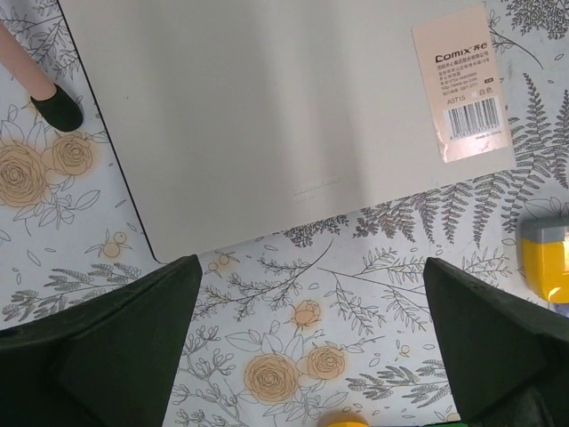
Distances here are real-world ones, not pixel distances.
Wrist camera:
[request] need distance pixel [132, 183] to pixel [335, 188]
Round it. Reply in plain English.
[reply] A straight line from pixel [132, 183] to pixel [335, 188] would be 13 centimeters long.
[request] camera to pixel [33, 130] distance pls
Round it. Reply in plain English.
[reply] Along the camera's viewing axis, pixel [33, 130] is 26 centimeters out.
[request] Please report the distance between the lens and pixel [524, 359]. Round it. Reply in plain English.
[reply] Measured from the camera, pixel [524, 359] is 7 centimeters away.
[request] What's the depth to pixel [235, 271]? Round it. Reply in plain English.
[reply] The camera depth at pixel [235, 271] is 26 centimeters.
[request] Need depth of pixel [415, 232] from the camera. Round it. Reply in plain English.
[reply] The distance between the camera and pixel [415, 232] comes out to 24 centimeters.
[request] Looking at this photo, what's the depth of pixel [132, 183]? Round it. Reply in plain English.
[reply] The range from the camera to pixel [132, 183] is 26 centimeters.
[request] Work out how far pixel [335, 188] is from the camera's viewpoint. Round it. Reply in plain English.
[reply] From the lens, pixel [335, 188] is about 23 centimeters away.
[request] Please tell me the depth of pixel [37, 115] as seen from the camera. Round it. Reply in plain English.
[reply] Relative to the camera, pixel [37, 115] sits at a depth of 26 centimeters.
